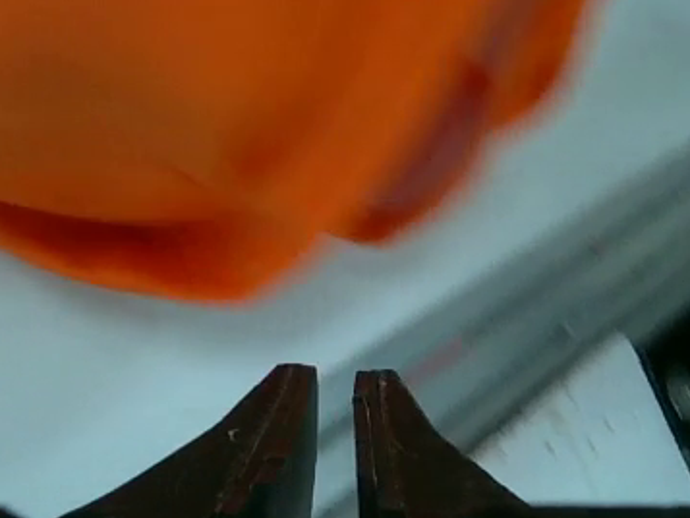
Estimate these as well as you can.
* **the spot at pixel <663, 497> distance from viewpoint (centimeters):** 39
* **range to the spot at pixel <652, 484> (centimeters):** 39
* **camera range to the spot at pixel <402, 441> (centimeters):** 10
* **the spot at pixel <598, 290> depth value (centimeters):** 40
